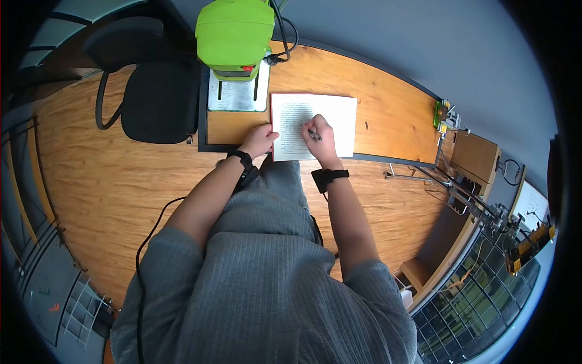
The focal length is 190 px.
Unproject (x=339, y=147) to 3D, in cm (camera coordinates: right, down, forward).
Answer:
(20.7, -11.9, 61.1)

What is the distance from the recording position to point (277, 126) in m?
0.554

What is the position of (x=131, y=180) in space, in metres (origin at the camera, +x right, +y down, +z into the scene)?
(-1.369, -0.012, 1.332)

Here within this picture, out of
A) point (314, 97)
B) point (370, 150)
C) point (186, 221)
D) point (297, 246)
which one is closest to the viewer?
point (186, 221)

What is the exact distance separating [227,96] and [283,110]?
0.564 feet

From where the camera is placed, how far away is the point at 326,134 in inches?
18.30

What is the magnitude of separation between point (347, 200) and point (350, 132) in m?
0.297

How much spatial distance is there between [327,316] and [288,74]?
60.5 cm

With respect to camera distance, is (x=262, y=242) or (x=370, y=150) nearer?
(x=262, y=242)

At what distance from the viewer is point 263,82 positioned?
479mm

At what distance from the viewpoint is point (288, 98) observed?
0.520 meters

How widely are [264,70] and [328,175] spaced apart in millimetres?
344

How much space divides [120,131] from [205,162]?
33.85 inches

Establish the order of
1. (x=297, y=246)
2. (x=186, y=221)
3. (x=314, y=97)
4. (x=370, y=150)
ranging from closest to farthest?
(x=186, y=221)
(x=297, y=246)
(x=314, y=97)
(x=370, y=150)

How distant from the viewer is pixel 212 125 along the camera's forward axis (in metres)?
0.531

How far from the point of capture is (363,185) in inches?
71.40

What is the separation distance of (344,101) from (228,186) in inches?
17.83

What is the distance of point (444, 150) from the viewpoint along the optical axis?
2289 millimetres

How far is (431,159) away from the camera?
0.787 meters

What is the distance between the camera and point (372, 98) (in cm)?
58.4

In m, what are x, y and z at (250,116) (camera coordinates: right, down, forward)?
(-0.089, -0.199, 0.540)

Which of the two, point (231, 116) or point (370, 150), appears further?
point (370, 150)
